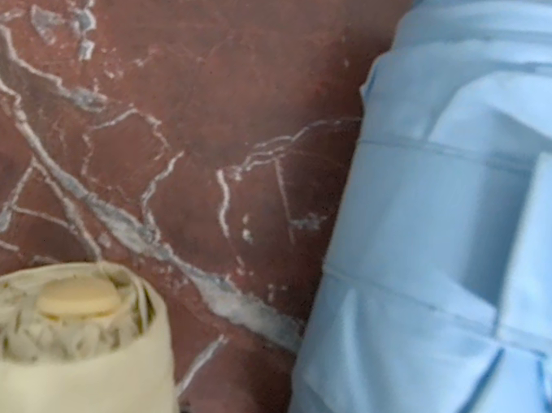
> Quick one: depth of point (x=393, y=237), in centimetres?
11.8 centimetres
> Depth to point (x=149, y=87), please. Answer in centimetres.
12.8 centimetres
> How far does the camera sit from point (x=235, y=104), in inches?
5.4 inches
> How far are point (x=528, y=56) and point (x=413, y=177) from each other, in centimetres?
2.8 centimetres
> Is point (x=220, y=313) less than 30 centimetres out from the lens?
Yes
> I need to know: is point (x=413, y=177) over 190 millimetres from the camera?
No
